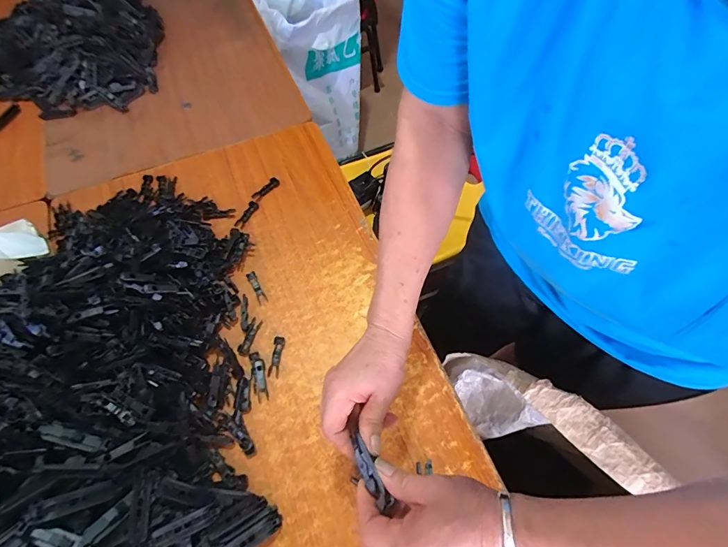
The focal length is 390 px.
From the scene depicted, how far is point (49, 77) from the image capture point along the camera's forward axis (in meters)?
0.739

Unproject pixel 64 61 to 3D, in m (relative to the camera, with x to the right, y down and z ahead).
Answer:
(-0.599, -0.424, 0.736)

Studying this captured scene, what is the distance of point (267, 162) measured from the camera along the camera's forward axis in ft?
2.285

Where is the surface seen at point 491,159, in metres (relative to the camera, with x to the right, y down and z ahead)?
(0.102, -0.092, 0.318)

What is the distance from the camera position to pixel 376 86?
167.5 centimetres

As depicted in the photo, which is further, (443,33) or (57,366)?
(57,366)

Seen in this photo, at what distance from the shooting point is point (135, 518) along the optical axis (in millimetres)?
385

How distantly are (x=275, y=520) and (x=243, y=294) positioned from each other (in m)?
0.296

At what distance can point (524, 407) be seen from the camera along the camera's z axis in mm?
553

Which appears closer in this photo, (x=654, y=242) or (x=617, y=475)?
(x=654, y=242)

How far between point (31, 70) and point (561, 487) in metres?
1.301

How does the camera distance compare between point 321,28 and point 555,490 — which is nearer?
point 555,490

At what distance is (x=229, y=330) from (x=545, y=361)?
0.475 meters

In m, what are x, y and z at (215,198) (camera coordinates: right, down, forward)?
(-0.259, -0.131, 0.656)

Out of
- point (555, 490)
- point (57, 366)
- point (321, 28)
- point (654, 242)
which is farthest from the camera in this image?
point (321, 28)

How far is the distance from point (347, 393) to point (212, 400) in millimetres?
238

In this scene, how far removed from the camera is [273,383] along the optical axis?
524 mm

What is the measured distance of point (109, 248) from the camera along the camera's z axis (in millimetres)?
513

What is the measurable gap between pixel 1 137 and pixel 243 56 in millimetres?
520

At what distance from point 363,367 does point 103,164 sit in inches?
25.33

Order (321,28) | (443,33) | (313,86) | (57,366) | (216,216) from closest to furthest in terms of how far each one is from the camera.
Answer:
(443,33) < (57,366) < (216,216) < (321,28) < (313,86)

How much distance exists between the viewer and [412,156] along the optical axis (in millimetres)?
379

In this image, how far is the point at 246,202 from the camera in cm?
65.3
